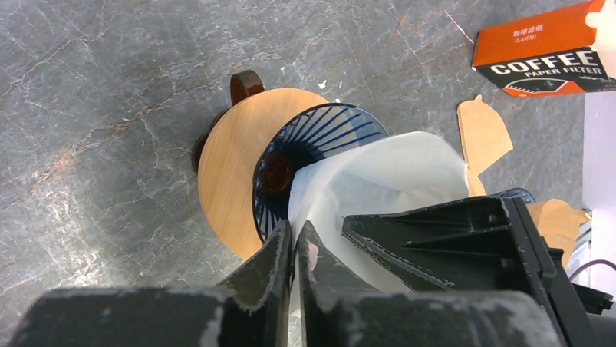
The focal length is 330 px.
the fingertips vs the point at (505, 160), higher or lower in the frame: Lower.
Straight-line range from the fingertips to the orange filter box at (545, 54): 40 cm.
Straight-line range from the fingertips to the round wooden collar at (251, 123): 8 cm.
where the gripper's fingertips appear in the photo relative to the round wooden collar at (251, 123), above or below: Below.
